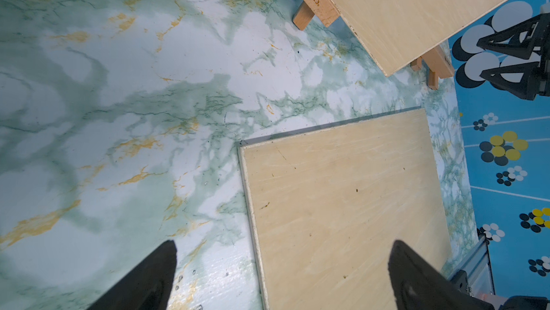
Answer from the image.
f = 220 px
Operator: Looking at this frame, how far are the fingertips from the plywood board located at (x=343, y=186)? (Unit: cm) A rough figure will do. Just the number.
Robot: 22
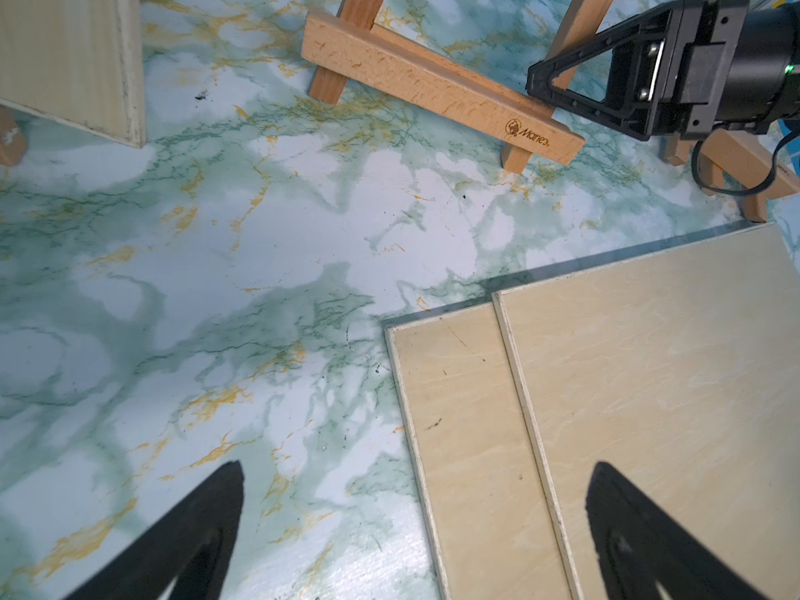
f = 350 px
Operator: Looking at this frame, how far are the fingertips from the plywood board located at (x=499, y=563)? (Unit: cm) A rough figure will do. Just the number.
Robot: 17
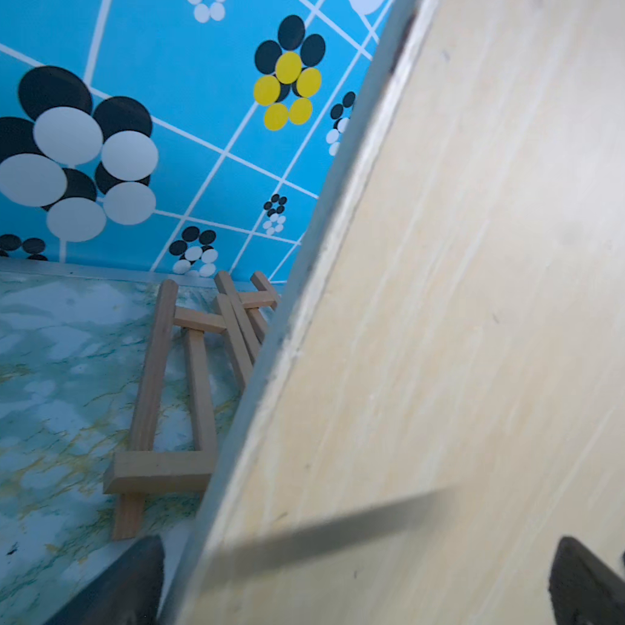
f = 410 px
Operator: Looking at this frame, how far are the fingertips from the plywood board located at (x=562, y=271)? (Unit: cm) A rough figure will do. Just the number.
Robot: 8
